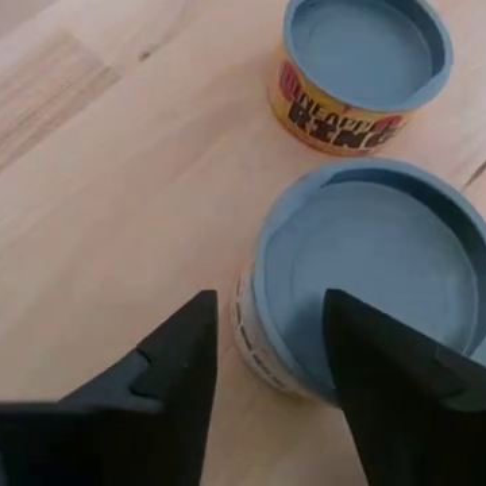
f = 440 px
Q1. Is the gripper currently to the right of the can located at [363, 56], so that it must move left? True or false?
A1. false

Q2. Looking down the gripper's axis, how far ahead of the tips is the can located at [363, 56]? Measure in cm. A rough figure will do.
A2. 8

